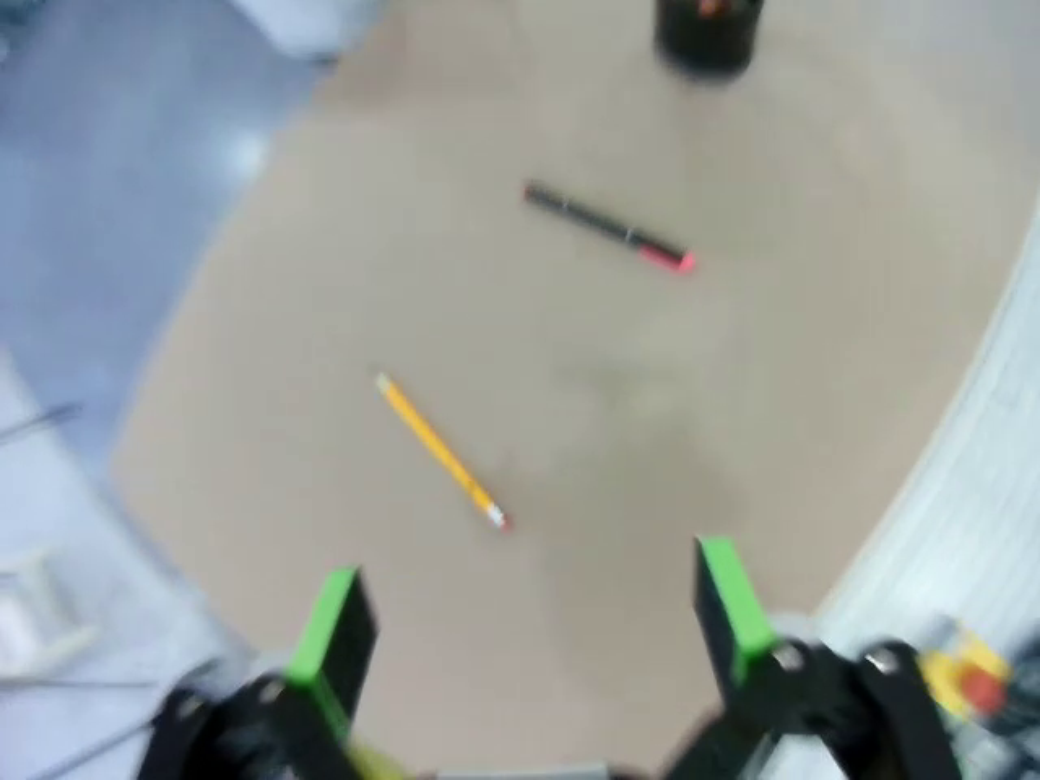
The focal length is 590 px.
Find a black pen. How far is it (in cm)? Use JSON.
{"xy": [610, 226], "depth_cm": 40.7}
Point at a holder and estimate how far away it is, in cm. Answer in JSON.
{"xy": [709, 33], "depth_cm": 33.7}
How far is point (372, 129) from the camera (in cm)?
45.4
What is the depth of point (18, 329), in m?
1.81
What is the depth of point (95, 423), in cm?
168.9
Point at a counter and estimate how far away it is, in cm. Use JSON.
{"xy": [780, 374], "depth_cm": 39.1}
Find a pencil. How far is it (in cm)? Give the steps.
Pixel: (441, 450)
Edge pixels: (377, 376), (507, 530)
Span in pixels = sqrt((507 - 377)^2 + (530 - 376)^2) = 202 px
Actual span: about 15.3 cm
Depth = focal length * actual span / span in pixels = 590 * 15.3 / 202 = 44.7 cm
